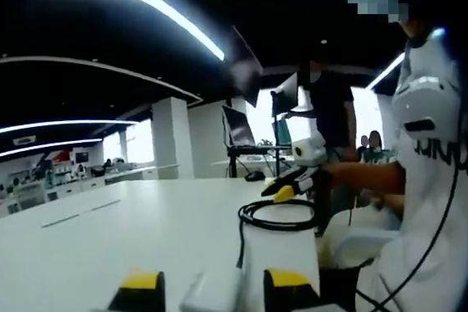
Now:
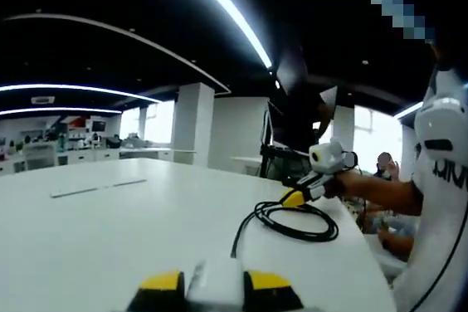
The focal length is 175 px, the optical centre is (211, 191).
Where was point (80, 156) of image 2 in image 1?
[68, 189]
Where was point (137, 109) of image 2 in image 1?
[116, 134]
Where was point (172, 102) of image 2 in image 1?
[148, 121]
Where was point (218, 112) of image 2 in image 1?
[194, 122]
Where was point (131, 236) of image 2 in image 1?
[97, 239]
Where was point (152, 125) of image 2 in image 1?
[133, 147]
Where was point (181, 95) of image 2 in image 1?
[155, 113]
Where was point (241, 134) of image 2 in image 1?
[220, 139]
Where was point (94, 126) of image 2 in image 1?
[77, 158]
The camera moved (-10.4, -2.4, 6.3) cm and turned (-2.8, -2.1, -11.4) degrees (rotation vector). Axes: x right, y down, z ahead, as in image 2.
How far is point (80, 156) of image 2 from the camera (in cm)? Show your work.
Same point in image 1: (68, 189)
Lens distortion: too large to triangulate
Depth by eye ≈ 179.4 cm
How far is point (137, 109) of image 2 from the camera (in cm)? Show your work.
Same point in image 1: (116, 134)
Lens distortion: too large to triangulate
Depth by eye ≈ 547.6 cm
